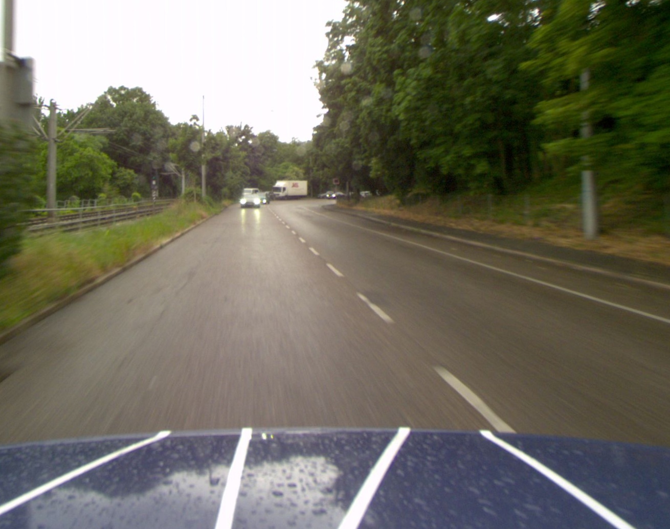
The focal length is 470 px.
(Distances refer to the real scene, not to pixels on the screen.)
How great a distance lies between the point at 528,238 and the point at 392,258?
5536 mm

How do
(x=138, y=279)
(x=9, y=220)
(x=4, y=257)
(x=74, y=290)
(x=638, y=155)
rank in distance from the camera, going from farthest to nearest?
1. (x=638, y=155)
2. (x=138, y=279)
3. (x=74, y=290)
4. (x=4, y=257)
5. (x=9, y=220)

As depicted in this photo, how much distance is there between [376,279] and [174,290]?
378 centimetres

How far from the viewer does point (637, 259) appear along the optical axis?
11.7m

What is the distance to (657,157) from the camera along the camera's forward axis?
1011cm

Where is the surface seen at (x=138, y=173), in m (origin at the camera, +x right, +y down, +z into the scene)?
(-28.33, -12.80, 61.48)

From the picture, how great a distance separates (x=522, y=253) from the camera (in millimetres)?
13720

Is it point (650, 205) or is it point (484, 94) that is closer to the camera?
point (650, 205)

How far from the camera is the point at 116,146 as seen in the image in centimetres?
6646

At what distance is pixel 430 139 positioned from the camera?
20.8 m

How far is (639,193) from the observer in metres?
14.7

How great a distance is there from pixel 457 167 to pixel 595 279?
963cm

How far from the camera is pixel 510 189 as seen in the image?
22590 mm

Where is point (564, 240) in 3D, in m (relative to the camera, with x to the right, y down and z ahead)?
(6.13, -0.80, 14.40)

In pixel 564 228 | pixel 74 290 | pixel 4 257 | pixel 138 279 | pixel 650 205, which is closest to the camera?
pixel 4 257

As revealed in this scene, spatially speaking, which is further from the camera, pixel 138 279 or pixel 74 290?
pixel 138 279

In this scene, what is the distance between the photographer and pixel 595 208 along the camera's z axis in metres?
13.2

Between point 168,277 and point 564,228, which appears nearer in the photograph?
point 168,277

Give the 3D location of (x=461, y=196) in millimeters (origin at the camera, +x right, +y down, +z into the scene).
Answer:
(6175, -3662, 25380)

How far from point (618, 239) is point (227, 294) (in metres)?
10.1

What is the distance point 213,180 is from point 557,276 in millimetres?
33480

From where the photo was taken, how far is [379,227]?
23109mm

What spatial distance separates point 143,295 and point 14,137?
10.6 feet
